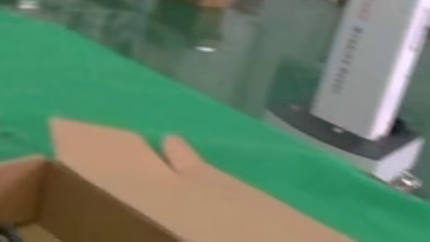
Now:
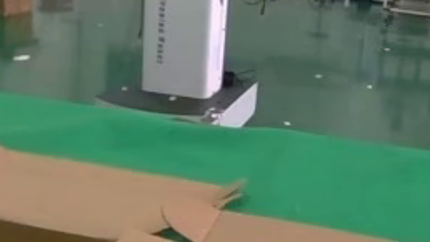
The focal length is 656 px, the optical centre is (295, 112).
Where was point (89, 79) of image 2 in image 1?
[256, 84]
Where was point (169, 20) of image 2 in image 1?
[355, 54]
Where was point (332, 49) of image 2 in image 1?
out of view
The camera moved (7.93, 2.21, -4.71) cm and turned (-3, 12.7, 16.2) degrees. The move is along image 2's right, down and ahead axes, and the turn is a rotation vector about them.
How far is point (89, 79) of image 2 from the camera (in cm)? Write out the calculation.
In image 1: (256, 84)
Lens distortion: small
Without the rotation = (256, 84) rotated by (3, -12.7, -16.2) degrees = (96, 82)
Shift in x = 96 − 89 = 7 px, too small to triangulate
Estimated depth ≈ 377.2 cm
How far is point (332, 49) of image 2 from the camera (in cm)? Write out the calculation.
In image 1: out of view, so can't triangulate
Estimated depth ≈ 489.8 cm
